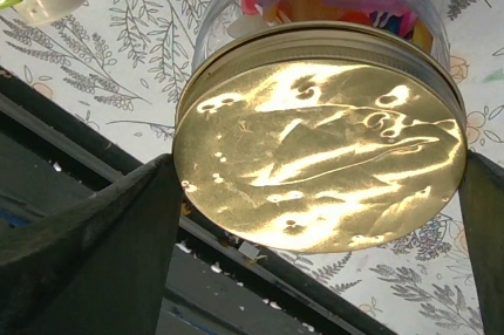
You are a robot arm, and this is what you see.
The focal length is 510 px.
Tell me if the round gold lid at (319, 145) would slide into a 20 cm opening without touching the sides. yep
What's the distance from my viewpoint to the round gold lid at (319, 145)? 5.3 in
